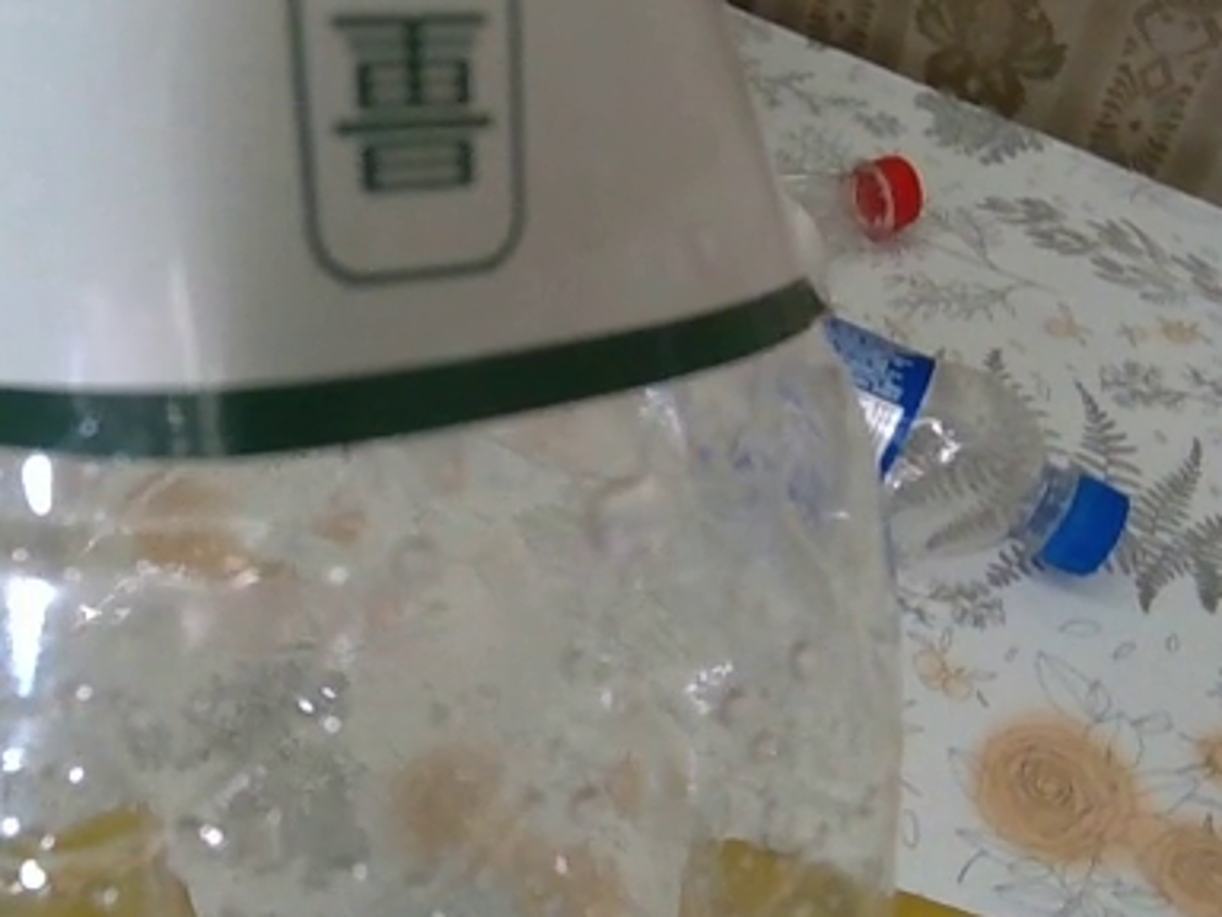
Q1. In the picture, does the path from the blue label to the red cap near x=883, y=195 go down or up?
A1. up

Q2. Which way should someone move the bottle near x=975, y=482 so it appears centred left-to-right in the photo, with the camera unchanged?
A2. left

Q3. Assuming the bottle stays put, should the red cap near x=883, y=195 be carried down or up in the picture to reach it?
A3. down

